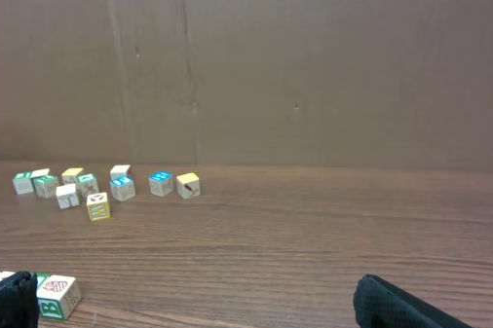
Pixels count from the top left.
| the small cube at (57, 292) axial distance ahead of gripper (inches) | 6 |
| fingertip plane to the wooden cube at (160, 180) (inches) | 16 |
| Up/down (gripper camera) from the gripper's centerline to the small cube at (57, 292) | down |
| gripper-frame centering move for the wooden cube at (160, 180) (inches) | 3 to the left, 6 down |
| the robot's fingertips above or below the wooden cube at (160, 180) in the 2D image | below |
